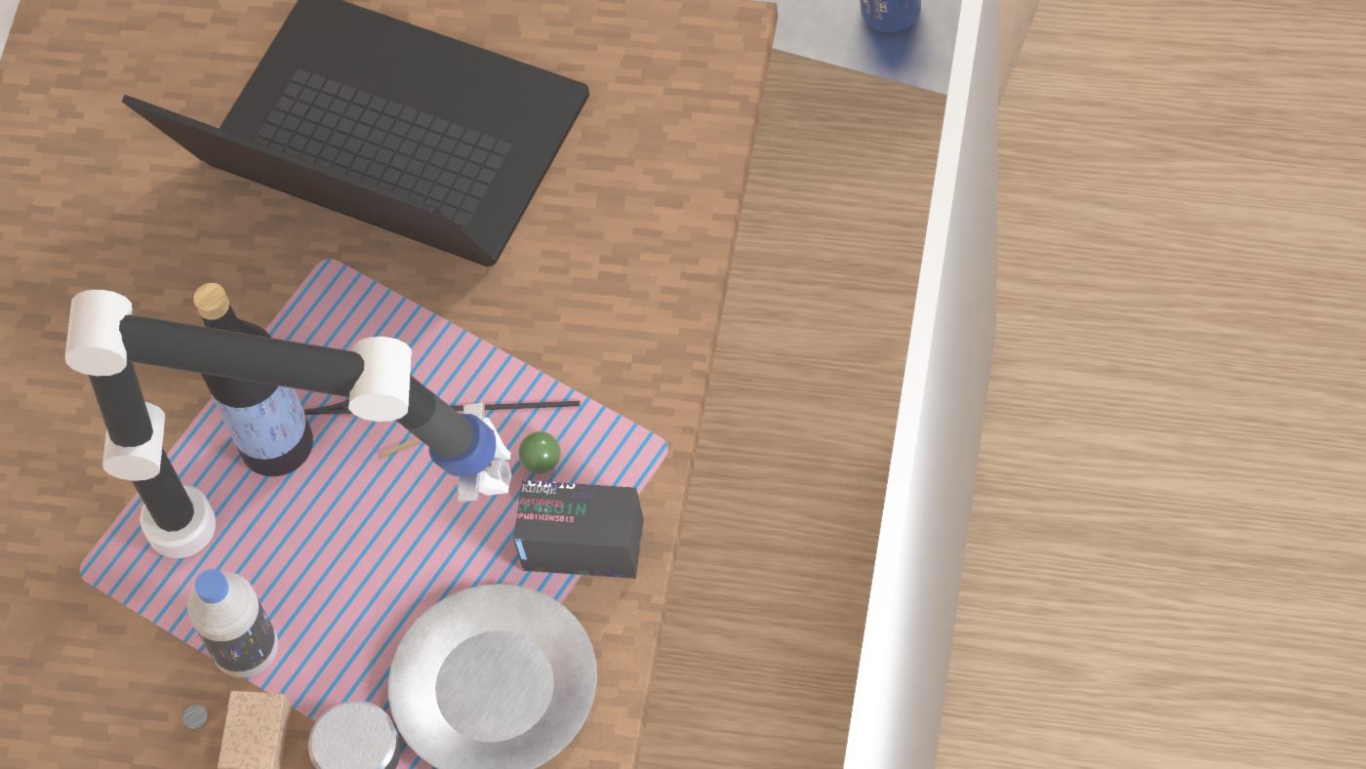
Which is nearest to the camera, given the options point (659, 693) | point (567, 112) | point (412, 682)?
point (412, 682)

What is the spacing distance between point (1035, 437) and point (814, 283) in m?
0.36

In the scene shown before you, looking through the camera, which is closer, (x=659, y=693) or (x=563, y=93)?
(x=563, y=93)

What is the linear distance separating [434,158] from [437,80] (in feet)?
0.33

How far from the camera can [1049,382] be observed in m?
3.79

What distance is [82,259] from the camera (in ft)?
10.44

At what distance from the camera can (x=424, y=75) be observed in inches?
127.54

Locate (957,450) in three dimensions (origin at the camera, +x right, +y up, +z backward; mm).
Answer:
(306, -73, -3339)

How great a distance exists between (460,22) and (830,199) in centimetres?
80.6

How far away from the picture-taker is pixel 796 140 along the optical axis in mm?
3990

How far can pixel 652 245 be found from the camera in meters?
3.13

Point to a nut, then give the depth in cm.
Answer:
(500, 471), 289.3 cm

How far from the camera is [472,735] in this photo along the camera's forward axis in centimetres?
288.0

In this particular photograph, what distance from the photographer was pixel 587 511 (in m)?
2.90

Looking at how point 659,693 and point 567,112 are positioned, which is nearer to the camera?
point 567,112

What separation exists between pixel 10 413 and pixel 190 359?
1.690ft

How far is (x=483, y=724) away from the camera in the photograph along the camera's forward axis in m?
2.88

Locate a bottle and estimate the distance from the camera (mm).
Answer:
(232, 623), 2840 mm

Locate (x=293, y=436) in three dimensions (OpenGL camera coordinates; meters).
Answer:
(-0.389, -0.052, -2.992)
